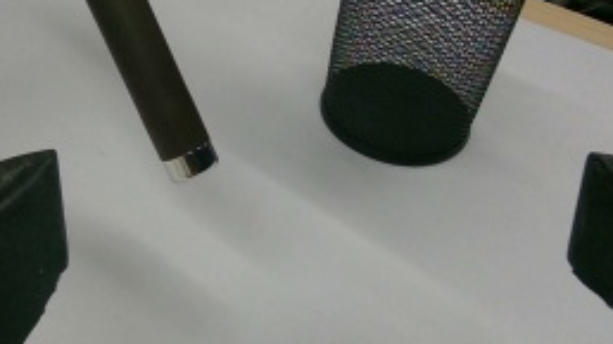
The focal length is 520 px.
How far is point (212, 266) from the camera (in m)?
0.209
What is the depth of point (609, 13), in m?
1.674
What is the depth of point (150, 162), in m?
0.249
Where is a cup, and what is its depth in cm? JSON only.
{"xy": [409, 13], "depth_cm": 20.9}
